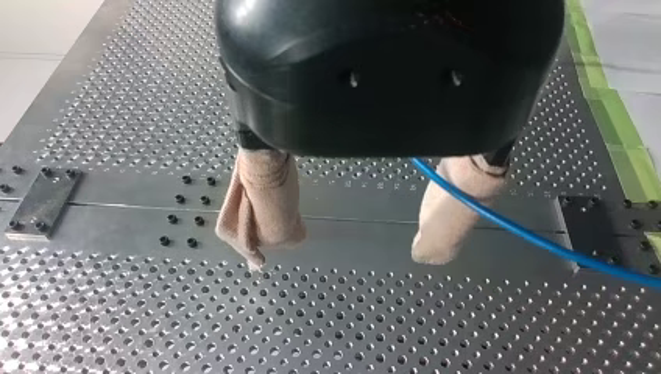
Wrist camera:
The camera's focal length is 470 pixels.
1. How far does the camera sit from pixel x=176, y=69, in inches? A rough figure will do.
28 inches.
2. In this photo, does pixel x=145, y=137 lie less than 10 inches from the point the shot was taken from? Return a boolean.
False
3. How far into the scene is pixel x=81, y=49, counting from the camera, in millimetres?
748 millimetres.
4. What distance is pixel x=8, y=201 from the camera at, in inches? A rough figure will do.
22 inches.
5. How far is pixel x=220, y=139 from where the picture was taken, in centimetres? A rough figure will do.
63 centimetres.
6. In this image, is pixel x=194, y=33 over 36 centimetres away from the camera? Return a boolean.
True
